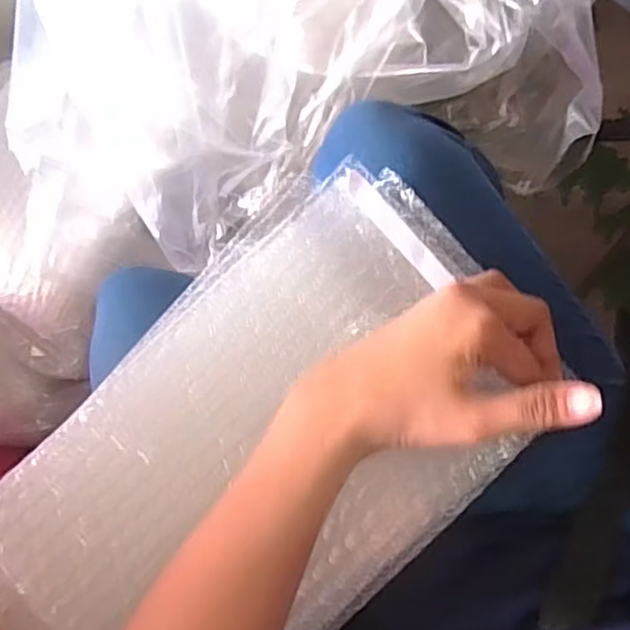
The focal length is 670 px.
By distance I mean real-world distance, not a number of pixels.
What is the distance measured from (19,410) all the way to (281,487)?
0.60m

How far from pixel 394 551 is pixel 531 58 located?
59.6cm

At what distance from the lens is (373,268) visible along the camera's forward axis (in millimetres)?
389

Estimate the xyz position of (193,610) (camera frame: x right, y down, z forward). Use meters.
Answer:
(-0.055, 0.134, 0.298)

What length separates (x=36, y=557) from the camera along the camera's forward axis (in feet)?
1.20

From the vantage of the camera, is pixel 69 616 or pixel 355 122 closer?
pixel 69 616

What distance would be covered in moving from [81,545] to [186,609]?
3.85 inches

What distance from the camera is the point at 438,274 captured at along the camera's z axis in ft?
1.25

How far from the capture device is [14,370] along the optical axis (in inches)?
31.93

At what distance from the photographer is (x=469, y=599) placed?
0.34 meters

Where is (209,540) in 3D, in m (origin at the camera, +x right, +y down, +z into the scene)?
(-0.050, 0.106, 0.310)

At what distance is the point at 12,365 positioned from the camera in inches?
31.92

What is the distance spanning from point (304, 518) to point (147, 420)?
0.12 m

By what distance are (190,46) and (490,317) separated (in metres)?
0.48

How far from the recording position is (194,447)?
1.206ft

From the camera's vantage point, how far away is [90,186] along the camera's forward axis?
686mm

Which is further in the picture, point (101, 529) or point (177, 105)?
point (177, 105)

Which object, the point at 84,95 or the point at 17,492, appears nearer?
the point at 17,492

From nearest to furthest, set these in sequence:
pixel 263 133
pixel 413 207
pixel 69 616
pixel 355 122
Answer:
pixel 69 616
pixel 413 207
pixel 355 122
pixel 263 133

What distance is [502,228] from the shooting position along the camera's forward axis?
0.46m

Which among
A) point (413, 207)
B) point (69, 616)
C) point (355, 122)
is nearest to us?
point (69, 616)

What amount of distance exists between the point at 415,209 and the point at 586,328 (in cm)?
14.3

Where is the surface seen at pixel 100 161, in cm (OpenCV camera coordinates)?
(-21.4, -15.2, 67.9)
